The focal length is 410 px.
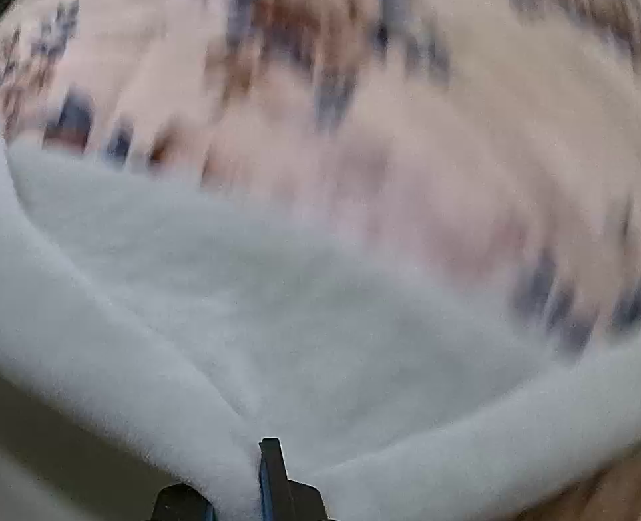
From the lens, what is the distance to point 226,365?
15.8 centimetres

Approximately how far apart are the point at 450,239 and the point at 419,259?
0.072 feet

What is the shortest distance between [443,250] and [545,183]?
8.7cm

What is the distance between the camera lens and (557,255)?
0.699 feet

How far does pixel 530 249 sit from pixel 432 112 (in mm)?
97

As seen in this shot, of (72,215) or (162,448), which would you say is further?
(72,215)

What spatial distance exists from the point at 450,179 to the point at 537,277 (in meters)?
0.072

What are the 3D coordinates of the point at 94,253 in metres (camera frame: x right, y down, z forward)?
(-0.103, -0.006, 0.169)

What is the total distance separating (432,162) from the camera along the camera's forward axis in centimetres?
22.6

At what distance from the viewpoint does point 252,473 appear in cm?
9.3

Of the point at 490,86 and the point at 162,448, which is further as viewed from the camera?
the point at 490,86

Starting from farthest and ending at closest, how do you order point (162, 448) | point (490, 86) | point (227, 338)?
point (490, 86)
point (227, 338)
point (162, 448)

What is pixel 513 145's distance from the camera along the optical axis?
229 millimetres

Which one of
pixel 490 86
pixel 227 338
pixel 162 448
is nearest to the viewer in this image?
pixel 162 448

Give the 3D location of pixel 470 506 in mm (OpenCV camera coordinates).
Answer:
(57, 80, 116)

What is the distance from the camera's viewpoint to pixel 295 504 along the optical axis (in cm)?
8.2

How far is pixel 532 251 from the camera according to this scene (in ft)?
0.701

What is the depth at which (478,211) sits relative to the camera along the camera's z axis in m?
0.219

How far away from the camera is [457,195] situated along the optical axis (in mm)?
221

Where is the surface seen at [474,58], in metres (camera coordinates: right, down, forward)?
(0.112, -0.143, 0.246)

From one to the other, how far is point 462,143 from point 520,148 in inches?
1.57

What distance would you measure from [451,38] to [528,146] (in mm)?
93

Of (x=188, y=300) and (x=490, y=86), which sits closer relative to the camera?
(x=188, y=300)
